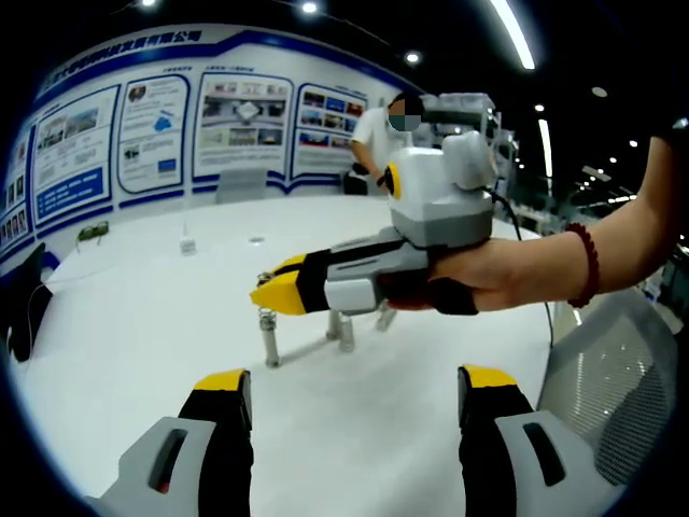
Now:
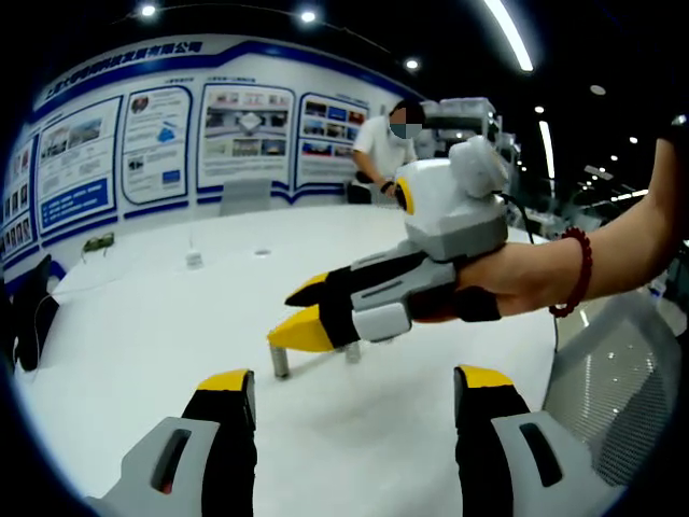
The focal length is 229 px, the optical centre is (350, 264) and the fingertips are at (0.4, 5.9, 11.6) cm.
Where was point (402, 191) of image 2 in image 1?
[391, 176]
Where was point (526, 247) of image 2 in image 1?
[511, 243]
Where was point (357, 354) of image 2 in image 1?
[351, 343]
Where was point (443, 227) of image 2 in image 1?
[426, 214]
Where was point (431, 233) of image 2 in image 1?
[414, 218]
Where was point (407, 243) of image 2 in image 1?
[391, 230]
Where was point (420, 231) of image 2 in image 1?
[403, 216]
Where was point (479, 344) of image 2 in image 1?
[467, 339]
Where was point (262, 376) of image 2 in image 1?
[254, 365]
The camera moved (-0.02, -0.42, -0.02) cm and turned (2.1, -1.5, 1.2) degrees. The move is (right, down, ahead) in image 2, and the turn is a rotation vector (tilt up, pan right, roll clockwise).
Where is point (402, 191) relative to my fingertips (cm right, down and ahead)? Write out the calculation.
Same point in image 1: (391, 176)
Lens distortion: small
Without the rotation = (391, 176) rotated by (-2.1, 1.5, -1.2) degrees = (395, 184)
Disparity in x = 395 - 402 = -7 px, too small to triangulate
Depth by eye ~ 14.7 cm
Right of the camera ~ 3.5 cm
Down from the camera ~ -4.9 cm
From the fingertips = (right, down, depth) - fingertips = (3.5, -4.9, 14.7) - (0.4, 5.9, 11.6) = (3.1, -10.8, 3.1) cm
Between the fingers? no
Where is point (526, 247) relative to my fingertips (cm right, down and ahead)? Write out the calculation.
Same point in image 1: (511, 243)
Lens distortion: too large to triangulate
Depth by eye ~ 12.6 cm
Right of the camera ~ 12.5 cm
Down from the camera ~ -1.2 cm
From the fingertips = (right, down, depth) - fingertips = (12.5, -1.2, 12.6) - (0.4, 5.9, 11.6) = (12.1, -7.1, 1.0) cm
Between the fingers? no
